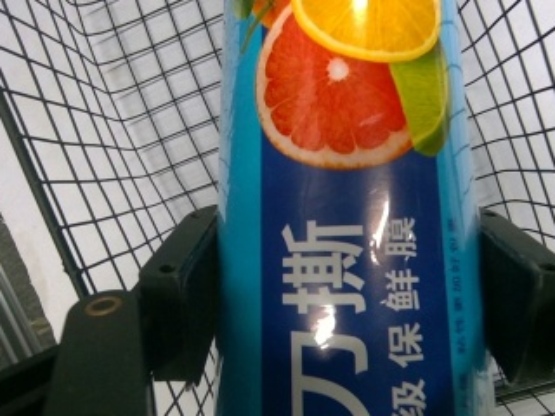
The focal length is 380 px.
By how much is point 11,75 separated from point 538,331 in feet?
0.726

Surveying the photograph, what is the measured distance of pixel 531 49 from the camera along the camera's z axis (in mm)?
148

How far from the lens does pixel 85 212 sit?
0.183 meters

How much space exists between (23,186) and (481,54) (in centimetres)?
21.9

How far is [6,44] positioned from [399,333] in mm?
209

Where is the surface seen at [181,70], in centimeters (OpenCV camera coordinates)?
(-4.2, -6.1, 17.0)

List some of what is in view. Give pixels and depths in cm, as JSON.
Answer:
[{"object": "blue box", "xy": [349, 226], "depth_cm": 5.7}]

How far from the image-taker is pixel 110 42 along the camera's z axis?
6.79 inches

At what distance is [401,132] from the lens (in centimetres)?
5.7

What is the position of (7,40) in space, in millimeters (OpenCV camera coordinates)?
(-122, -76, 177)

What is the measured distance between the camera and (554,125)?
0.494 ft

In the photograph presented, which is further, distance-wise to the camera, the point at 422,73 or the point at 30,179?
the point at 30,179

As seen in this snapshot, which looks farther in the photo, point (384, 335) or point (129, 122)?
point (129, 122)

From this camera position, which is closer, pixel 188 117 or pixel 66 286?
pixel 188 117

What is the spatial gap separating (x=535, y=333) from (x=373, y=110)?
0.048m

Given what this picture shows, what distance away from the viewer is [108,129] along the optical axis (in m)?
0.176

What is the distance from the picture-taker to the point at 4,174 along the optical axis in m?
0.191

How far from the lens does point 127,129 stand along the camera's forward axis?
176mm
